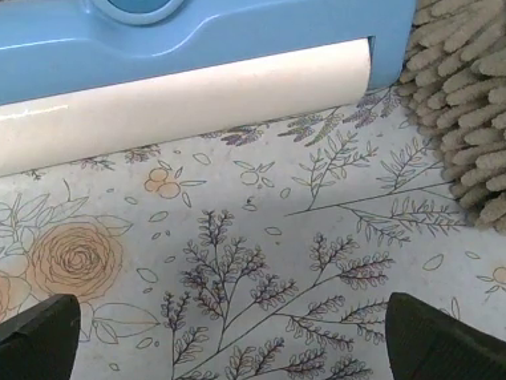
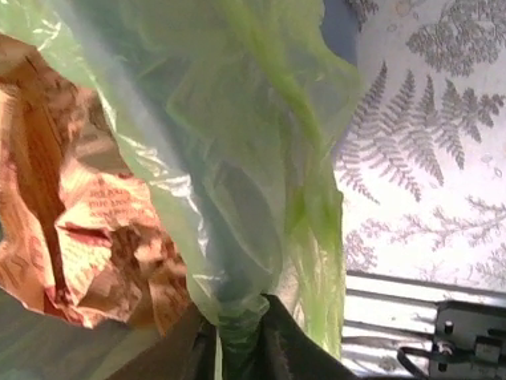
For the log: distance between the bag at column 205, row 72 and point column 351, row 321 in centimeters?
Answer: 35.7
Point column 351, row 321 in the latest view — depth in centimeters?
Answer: 43.2
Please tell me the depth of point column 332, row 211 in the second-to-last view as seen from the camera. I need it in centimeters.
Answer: 23.2
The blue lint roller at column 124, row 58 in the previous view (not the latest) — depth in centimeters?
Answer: 20.1
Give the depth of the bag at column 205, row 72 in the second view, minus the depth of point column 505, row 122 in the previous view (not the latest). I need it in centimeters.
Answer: -9.0
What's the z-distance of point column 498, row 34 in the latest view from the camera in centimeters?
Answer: 34.3
